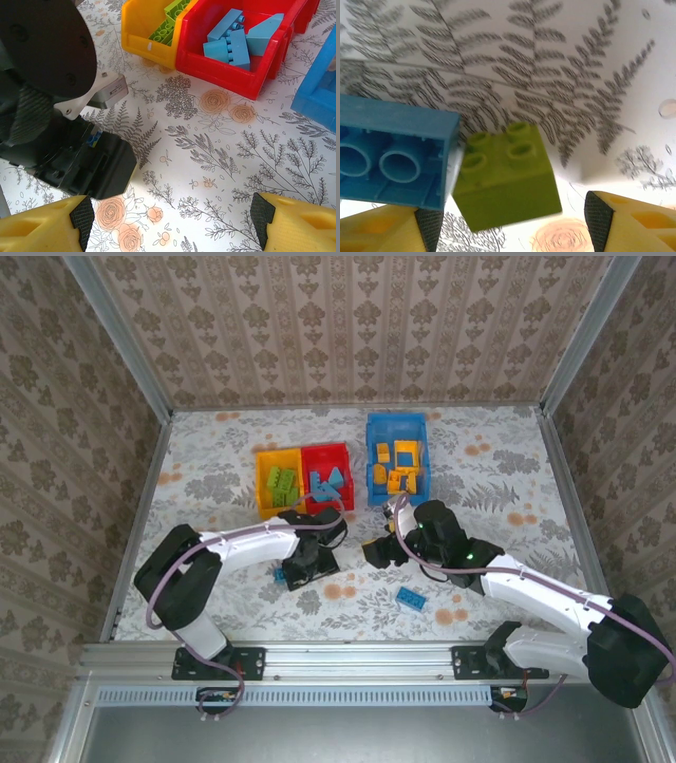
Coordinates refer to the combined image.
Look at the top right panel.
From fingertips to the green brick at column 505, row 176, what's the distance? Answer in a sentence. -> The gap from the gripper tips to the green brick at column 505, row 176 is around 1.5 in.
